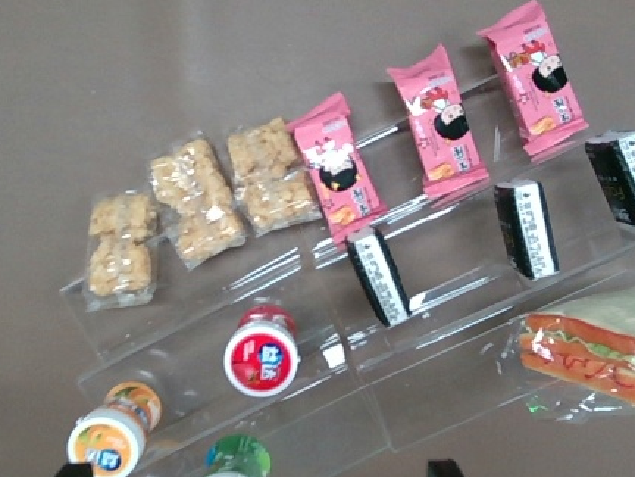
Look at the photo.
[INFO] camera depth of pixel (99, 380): 0.585 m
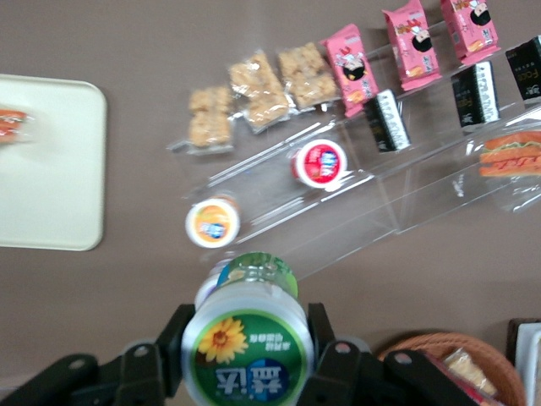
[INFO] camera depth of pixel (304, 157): 0.366 m
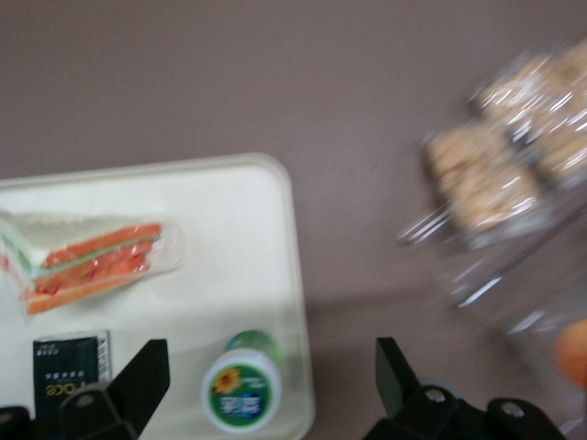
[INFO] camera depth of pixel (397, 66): 0.349 m
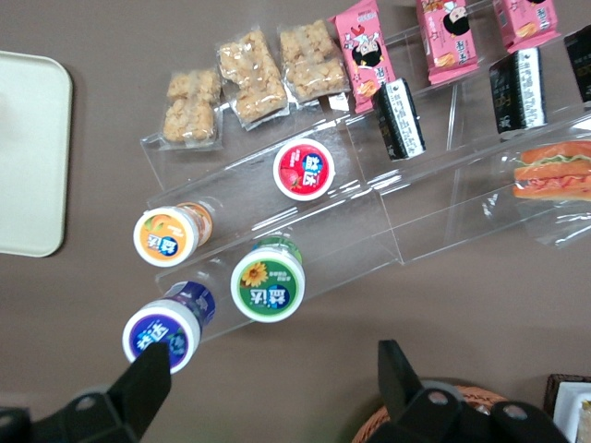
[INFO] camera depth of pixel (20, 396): 0.516 m
